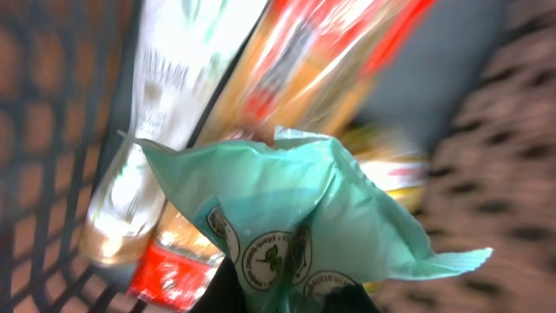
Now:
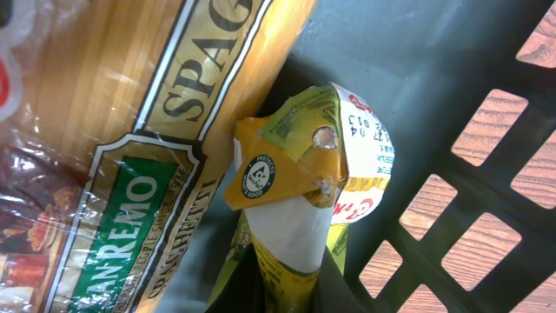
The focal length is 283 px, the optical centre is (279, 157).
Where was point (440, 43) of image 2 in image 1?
[438, 106]
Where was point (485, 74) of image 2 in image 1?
[460, 122]
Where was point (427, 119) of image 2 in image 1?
[433, 145]
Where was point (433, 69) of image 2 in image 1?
[435, 119]
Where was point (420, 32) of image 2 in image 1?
[426, 100]
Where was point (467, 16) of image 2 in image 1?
[452, 93]
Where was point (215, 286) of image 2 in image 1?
on the gripper
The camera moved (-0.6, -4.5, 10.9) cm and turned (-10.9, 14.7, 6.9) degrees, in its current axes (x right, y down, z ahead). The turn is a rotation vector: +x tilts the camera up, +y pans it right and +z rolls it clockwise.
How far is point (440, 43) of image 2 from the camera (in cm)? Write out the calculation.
Match in image 1: (438, 106)
Lens distortion: small
Corrected for the turn = (438, 106) rotated by (10.9, -14.7, -6.9) degrees = (349, 42)
Parallax in x = 349 - 440 = -91 px
Pixels from centre = 349 - 279 = 70 px
Depth = (focal length · move right - pixels from centre · move ahead) / parallax = (283 · (-0.6) - 70 · 10.9) / (-91) = (-169.8 - 763) / (-91) = -932.8 / (-91) = 10.3 cm
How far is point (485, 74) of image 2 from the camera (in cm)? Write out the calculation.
Match in image 1: (460, 122)
Lens distortion: small
Corrected for the turn = (460, 122) rotated by (10.9, -14.7, -6.9) degrees = (368, 57)
Parallax in x = 368 - 485 = -117 px
Pixels from centre = 368 - 279 = 89 px
Depth = (focal length · move right - pixels from centre · move ahead) / parallax = (283 · (-0.6) - 89 · 10.9) / (-117) = (-169.8 - 970.1) / (-117) = -1139.9 / (-117) = 9.7 cm
